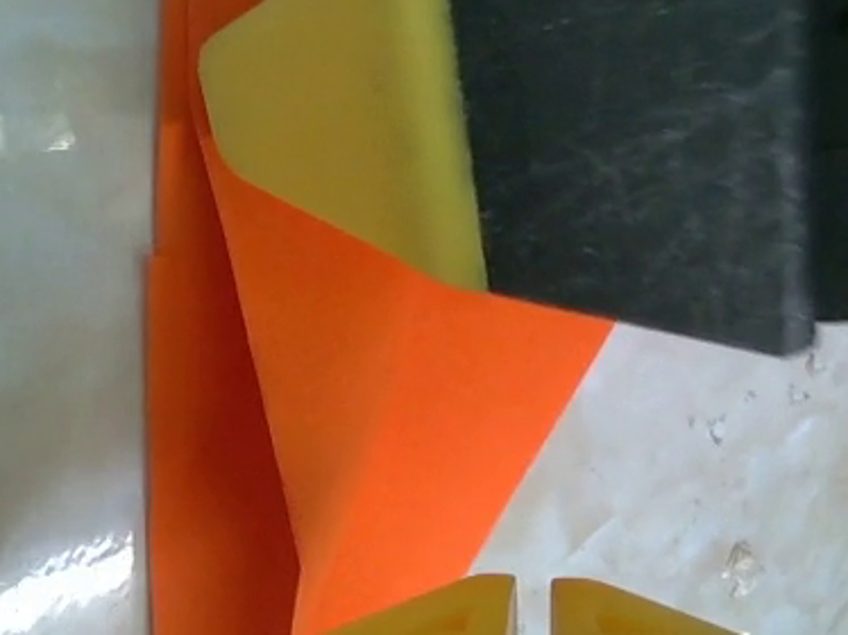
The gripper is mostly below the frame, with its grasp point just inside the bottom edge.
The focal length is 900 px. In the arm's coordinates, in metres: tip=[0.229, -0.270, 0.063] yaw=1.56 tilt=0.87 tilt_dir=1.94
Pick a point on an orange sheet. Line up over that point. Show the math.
Orange sheet: at (350, 411)
Where the gripper would land: (281, 496)
Offset right in the picture ≈ 0.012 m
Offset up in the picture ≈ 0.010 m
Picture right, in the arm's axes = (cos(yaw), sin(yaw)) = (cos(1.56), sin(1.56)) = (0.011, 1.000)
Picture up, in the arm's axes = (-sin(yaw), cos(yaw)) = (-1.000, 0.011)
Move = offset right × picture right + offset up × picture up = 0.012 × (0.011, 1.000) + 0.010 × (-1.000, 0.011) = (-0.010, 0.012) m
Target = tip + move = (0.229, -0.270) + (-0.010, 0.012) = (0.219, -0.258) m
Length of the move = √((-0.010)² + 0.012²) = 0.016 m
Lined up before moving (within 0.02 m)? 0.016 < 0.02, so yes
